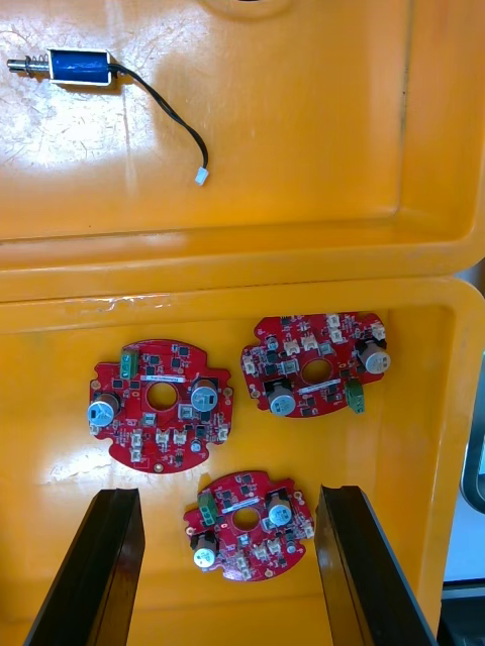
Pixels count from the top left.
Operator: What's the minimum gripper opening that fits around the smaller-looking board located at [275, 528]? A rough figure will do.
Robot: approx. 9 cm
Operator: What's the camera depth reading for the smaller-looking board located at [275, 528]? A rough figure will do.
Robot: approx. 29 cm
